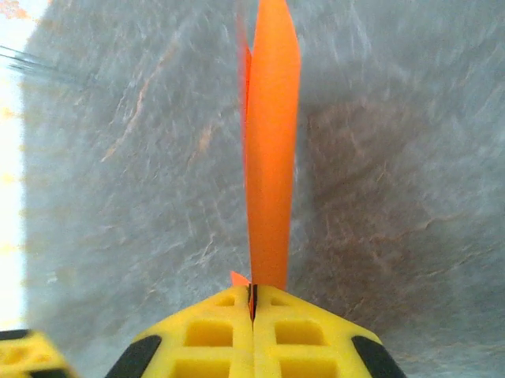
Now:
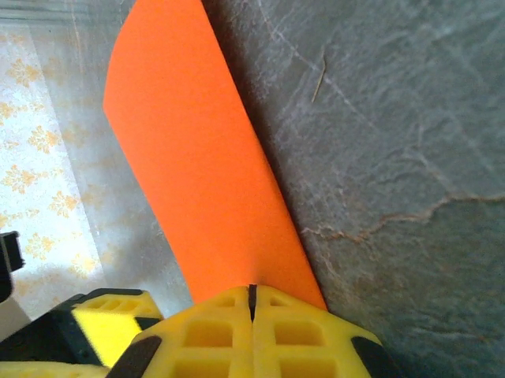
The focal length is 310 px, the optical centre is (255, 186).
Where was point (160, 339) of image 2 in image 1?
on the gripper
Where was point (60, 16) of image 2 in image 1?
[113, 88]
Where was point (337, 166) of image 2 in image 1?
[386, 208]
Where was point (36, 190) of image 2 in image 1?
out of view
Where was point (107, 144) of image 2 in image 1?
[141, 191]
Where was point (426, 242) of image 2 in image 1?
[425, 236]
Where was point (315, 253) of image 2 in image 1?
[366, 251]
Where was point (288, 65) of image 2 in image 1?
[365, 165]
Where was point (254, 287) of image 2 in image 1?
on the gripper
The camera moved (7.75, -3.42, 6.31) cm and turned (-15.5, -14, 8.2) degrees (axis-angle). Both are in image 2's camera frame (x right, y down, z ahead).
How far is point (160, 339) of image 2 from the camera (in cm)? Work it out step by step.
Same point in image 1: it moves with the camera, so can't triangulate
Estimated depth ≈ 6.3 cm
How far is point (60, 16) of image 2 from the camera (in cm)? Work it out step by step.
Same point in image 1: (113, 88)
Lens distortion: small
Without the rotation = (113, 88) rotated by (15.5, 14, -8.2) degrees = (167, 16)
Disparity in x = 167 - 60 = 107 px
Pixels from centre = 167 - 255 = -88 px
Depth = (focal length * move right - pixels from centre * move ahead) / disparity = (310 * 7.75 - (-88) * 6.31) / 107 = (2402.5 - (-555.28)) / 107 = 2957.78 / 107 = 27.6 cm
